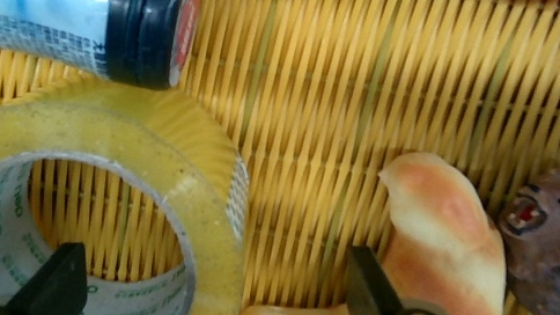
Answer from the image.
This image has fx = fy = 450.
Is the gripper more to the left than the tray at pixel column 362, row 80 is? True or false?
true
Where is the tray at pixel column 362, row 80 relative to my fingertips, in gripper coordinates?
right: 2.1 inches, up: 2.5 inches and forward: 0.5 inches
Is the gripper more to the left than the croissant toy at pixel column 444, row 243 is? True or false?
true
